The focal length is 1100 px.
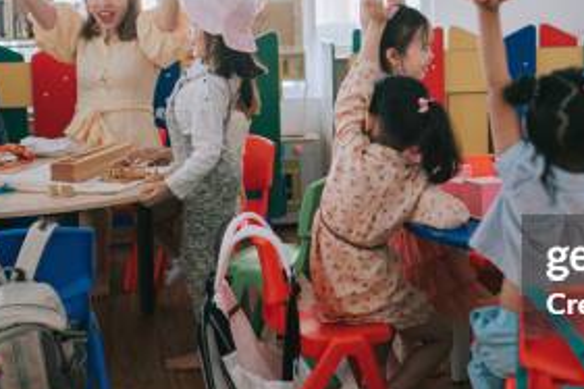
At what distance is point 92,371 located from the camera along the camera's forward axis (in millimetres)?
3488

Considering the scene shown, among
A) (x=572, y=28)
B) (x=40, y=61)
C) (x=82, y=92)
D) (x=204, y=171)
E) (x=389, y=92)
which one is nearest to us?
(x=389, y=92)

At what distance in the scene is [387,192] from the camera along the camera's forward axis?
296 centimetres

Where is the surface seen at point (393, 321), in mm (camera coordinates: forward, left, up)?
(3051, -281, -349)

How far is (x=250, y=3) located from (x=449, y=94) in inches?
95.4

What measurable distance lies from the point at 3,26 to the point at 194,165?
132 inches

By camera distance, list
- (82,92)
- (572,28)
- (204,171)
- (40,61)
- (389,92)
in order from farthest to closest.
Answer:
(572,28)
(40,61)
(82,92)
(204,171)
(389,92)

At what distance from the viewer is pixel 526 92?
95.1 inches

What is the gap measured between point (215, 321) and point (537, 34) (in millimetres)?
3609

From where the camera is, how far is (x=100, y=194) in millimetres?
3461

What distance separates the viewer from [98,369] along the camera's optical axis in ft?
10.4

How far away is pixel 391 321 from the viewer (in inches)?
120

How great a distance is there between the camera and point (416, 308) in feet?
10.1

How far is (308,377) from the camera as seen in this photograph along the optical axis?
3.05 m

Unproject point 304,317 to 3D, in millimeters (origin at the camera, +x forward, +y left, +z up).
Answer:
(3159, -38, -346)

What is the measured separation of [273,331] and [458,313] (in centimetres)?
54

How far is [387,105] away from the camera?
2911 millimetres

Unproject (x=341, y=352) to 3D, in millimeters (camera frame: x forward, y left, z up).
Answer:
(2974, -135, -421)

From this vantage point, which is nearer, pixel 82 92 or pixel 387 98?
pixel 387 98

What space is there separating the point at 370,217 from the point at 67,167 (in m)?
1.14

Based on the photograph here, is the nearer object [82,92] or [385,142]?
[385,142]

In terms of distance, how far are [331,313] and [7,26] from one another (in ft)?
13.3
